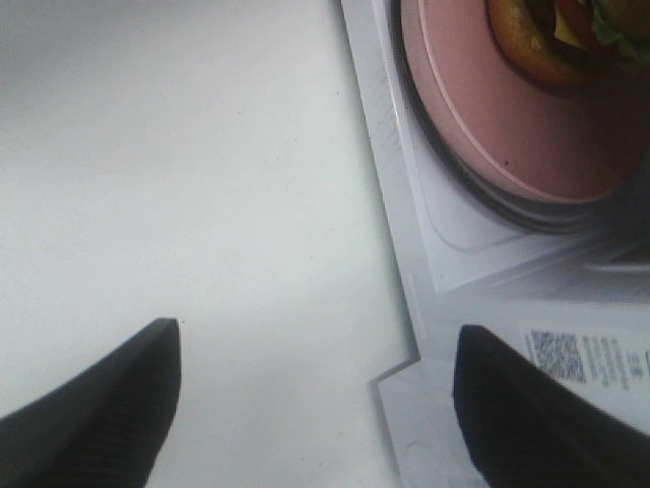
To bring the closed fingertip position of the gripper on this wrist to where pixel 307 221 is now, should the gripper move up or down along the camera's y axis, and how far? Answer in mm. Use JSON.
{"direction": "up", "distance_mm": 34}

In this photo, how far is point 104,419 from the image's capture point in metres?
0.074

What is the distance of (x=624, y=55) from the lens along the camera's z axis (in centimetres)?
25.6

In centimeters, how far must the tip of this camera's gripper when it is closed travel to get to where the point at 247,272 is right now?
15.7

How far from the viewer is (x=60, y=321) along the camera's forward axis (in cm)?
22.9

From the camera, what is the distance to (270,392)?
0.271m

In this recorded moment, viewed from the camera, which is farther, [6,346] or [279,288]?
[279,288]

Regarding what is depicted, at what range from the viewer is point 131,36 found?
25.6cm

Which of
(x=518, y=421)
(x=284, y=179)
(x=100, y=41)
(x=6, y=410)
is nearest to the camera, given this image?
(x=518, y=421)

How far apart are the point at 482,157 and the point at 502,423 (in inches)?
6.54

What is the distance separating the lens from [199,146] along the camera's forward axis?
0.878 feet

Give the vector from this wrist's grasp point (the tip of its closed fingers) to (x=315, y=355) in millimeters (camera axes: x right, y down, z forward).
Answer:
(-6, 42, 166)

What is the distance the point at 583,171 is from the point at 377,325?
0.153 metres

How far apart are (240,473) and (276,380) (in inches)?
1.88

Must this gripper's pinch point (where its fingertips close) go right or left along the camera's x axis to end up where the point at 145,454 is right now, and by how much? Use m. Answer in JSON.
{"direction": "left", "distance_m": 0.034}

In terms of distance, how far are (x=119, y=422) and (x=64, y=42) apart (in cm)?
21.9

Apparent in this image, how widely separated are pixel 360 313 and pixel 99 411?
23.6cm

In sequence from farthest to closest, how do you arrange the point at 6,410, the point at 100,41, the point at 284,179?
the point at 284,179, the point at 100,41, the point at 6,410

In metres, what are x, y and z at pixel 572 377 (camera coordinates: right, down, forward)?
(0.092, 0.057, 0.192)

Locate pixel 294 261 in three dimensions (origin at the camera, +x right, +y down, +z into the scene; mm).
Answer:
(-18, 20, 284)

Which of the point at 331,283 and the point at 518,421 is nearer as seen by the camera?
the point at 518,421

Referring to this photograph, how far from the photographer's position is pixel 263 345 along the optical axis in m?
0.272

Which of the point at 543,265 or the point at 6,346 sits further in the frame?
the point at 543,265

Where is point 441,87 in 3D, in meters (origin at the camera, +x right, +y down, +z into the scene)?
(0.053, -0.063, 0.234)

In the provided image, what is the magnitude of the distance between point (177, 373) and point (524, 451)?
72mm

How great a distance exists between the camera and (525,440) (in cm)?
9.3

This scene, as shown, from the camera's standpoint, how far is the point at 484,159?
0.808 ft
